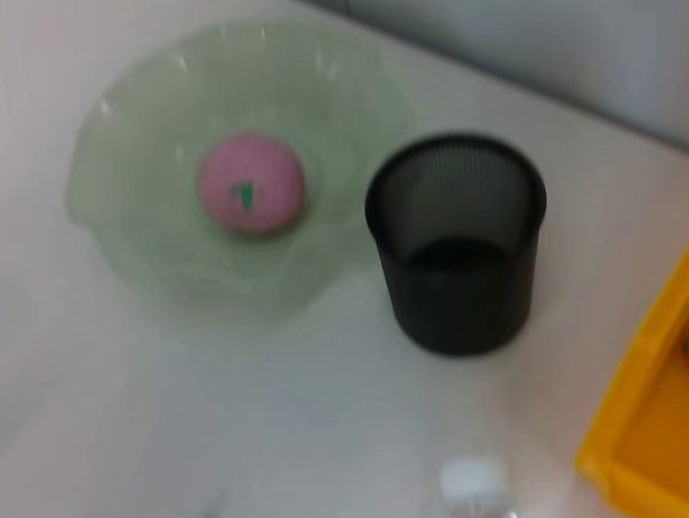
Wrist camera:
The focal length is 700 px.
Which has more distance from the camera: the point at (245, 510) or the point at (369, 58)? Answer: the point at (369, 58)
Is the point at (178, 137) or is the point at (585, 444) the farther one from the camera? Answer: the point at (178, 137)
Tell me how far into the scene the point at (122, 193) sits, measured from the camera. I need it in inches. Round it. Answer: 18 inches
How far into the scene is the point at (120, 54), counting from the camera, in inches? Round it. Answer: 22 inches
